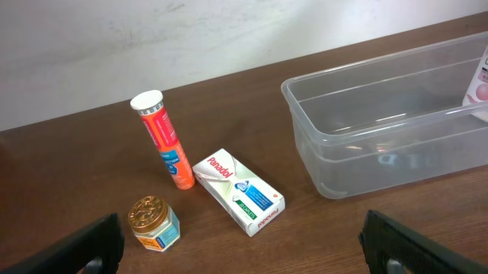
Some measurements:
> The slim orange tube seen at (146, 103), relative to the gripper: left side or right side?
left
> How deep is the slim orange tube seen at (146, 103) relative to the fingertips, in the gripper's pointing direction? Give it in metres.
approximately 0.174m
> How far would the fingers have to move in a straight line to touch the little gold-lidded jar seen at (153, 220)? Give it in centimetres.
approximately 17.9cm
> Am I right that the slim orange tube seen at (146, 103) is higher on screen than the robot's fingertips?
yes
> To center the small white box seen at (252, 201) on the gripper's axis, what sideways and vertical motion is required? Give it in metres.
right: 0.008m / down: 0.107m
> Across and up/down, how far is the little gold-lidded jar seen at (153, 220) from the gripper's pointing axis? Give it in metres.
left: 0.089m / down: 0.108m
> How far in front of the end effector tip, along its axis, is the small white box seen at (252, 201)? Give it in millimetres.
approximately 139mm
